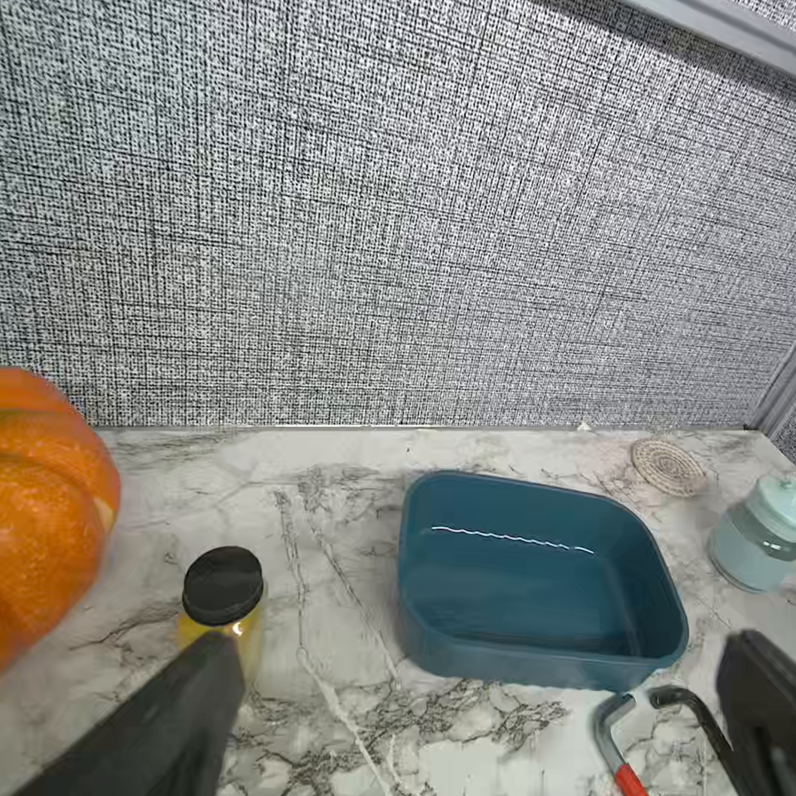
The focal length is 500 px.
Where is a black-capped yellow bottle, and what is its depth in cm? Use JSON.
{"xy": [223, 594], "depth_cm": 28.9}
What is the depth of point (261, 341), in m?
0.530
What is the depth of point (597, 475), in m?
0.635
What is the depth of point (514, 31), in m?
0.461
